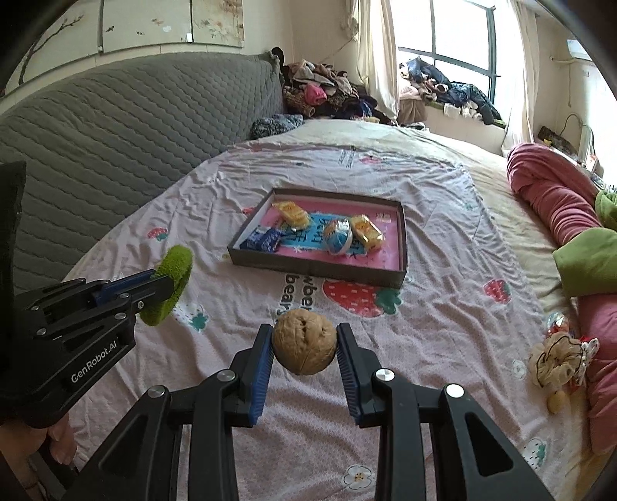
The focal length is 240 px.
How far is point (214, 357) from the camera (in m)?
0.27
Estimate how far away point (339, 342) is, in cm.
10.1
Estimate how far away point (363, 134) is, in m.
1.10
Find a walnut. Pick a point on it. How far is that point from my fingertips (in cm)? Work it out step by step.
Where the fingertips would meet: pixel (308, 334), depth ≈ 12.9 cm
Walnut: pixel (305, 343), depth ≈ 9.9 cm
Ahead = object depth - fingertip depth = 9.9 - 12.9 = -3.0 cm
Right of the fingertips ≈ -0.2 cm
Down from the fingertips ≈ -0.5 cm
Total distance = √(ahead² + right² + down²) = √((-3.0)² + (-0.2)² + (-0.5)²) = 3.0 cm
